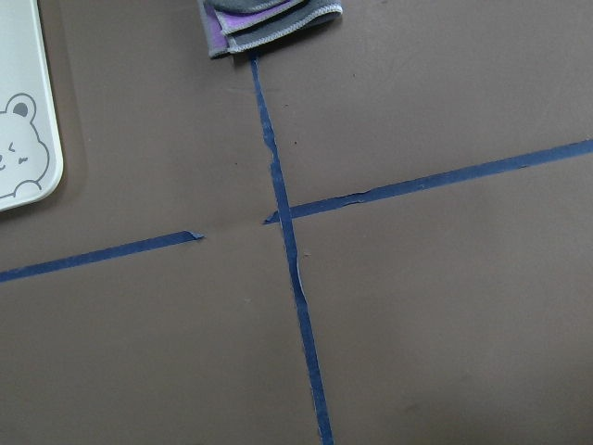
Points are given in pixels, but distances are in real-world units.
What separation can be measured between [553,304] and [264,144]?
261mm

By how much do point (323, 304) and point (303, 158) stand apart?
0.12 metres

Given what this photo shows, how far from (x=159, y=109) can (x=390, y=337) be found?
0.28 metres

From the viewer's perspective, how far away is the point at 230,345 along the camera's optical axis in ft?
1.20

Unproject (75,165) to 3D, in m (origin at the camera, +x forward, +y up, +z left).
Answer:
(0.402, 0.052, 0.208)

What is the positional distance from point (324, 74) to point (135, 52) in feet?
0.59

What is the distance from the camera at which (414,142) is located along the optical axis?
13.67 inches

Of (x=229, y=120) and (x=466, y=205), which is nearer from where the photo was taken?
(x=466, y=205)

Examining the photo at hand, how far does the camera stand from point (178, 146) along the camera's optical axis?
1.260 feet

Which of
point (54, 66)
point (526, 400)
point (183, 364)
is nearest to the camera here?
point (526, 400)

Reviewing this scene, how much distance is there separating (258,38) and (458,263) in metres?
0.25

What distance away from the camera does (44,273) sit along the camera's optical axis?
401 millimetres

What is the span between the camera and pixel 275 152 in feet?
1.21

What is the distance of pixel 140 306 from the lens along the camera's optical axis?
382mm

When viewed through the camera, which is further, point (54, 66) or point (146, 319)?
point (54, 66)

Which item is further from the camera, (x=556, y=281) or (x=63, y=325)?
(x=63, y=325)

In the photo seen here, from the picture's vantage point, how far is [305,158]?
0.36 metres

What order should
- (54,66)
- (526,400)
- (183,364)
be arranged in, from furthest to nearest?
(54,66)
(183,364)
(526,400)

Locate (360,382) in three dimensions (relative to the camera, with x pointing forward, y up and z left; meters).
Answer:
(0.344, -0.129, -0.051)

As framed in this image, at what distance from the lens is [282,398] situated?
13.95 inches

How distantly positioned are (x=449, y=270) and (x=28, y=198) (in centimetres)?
37.7

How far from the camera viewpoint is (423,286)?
1.113 ft

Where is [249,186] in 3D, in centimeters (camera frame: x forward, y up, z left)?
(37.0, 3.0, 4.1)
